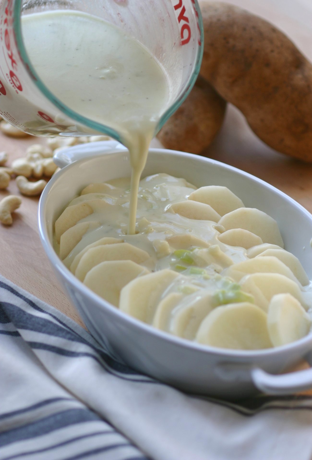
Along the viewing direction, how far away is the green onion piece at (231, 297)?
=> Approximately 48.2 centimeters.
Is the sliced raw potato at (235, 328) at less than 30 centimeters from the camera? Reply YES or NO.
=> NO.
Can you tell how far the scattered cashew nut at (30, 186) is from the camera?
=> Approximately 68.6 centimeters.
For this image, is the camera closer to pixel (274, 141) or not, when compared with the baking dish handle at (86, 151)? Reply YES or NO.
=> NO.
